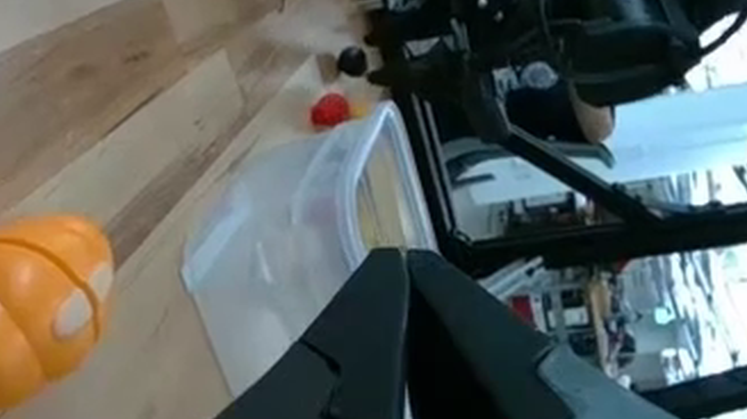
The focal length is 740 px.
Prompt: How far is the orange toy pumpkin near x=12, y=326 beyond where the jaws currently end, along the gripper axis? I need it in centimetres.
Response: about 6.5 centimetres

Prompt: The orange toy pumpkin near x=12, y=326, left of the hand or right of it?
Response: left

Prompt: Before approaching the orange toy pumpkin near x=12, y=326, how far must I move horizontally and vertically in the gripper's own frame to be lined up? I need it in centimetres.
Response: 9.6 centimetres to the left, 4.9 centimetres down

